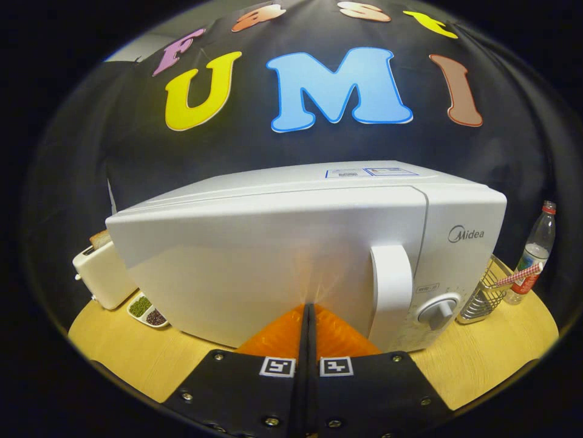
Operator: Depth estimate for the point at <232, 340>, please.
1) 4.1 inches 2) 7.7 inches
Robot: 2) 7.7 inches
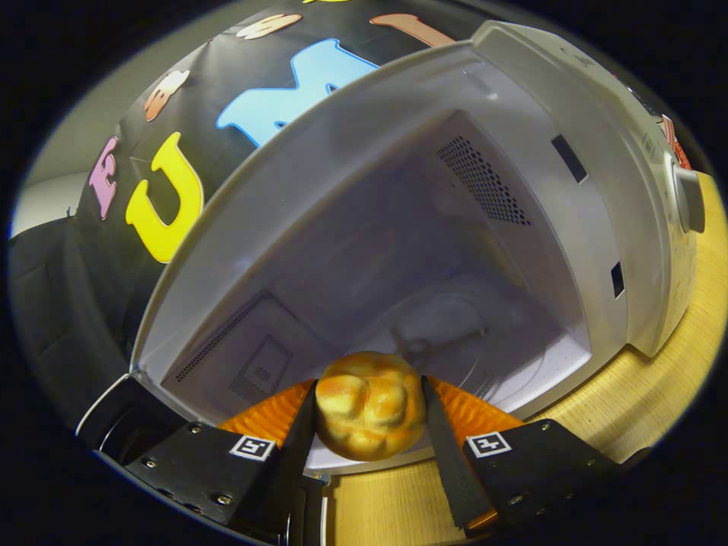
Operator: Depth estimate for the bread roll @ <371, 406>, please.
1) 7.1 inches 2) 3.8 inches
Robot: 2) 3.8 inches
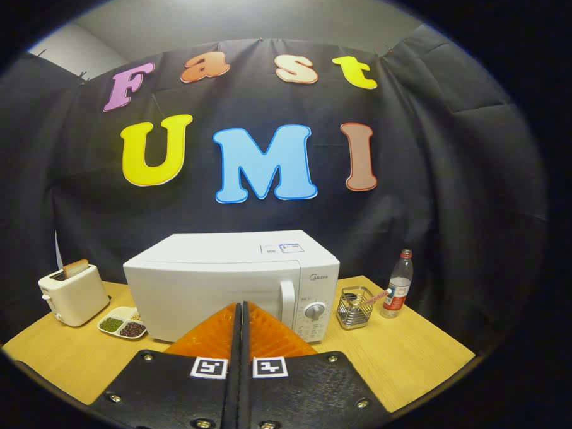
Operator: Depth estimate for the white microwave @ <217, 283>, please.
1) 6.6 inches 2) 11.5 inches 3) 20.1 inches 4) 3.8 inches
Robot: 2) 11.5 inches
